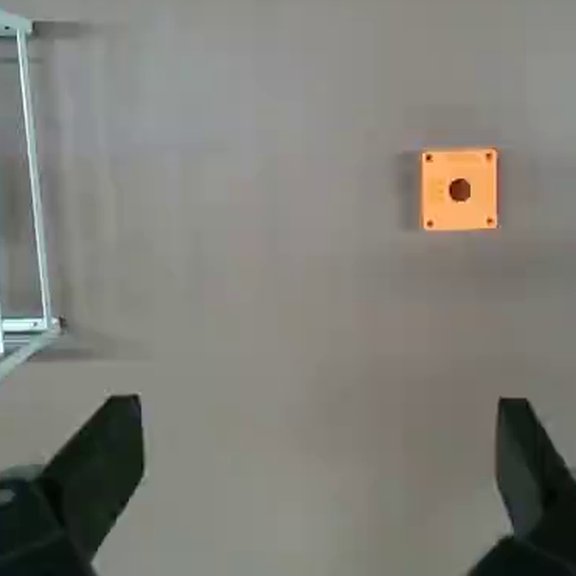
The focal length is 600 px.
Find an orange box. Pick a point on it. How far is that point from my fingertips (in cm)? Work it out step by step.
Where the fingertips would meet: pixel (323, 407), depth ~ 15.6 cm
Orange box: pixel (457, 176), depth ~ 57.7 cm
Forward = object depth - fingertip depth = 57.7 - 15.6 = 42.1 cm
Right of the fingertips ~ 10.6 cm
Down from the fingertips ~ -8.5 cm
Straight-line distance = sqrt(forward**2 + right**2 + down**2) = sqrt(42.1**2 + 10.6**2 + (-8.5)**2) = 44.2 cm
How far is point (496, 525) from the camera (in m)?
0.662
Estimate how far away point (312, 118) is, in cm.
59.9
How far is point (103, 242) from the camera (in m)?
0.610
